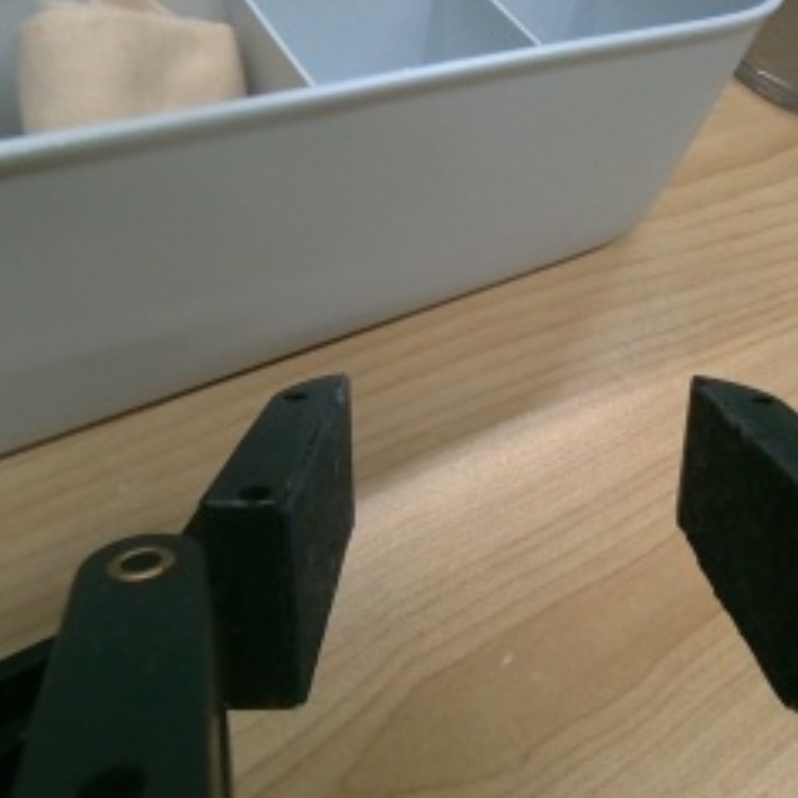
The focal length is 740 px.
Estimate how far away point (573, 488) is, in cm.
17.8
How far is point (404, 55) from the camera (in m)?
0.218
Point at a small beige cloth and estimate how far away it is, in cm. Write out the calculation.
Location: (120, 62)
Opposite edges: (17, 68), (230, 33)
Apparent size = √((230 - 17)² + (68 - 33)²) = 216 px
Physical size ≈ 4.6 cm
Depth = focal length × physical size / apparent size = 740 × 4.6 / 216 = 15.8 cm
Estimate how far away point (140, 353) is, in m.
0.147
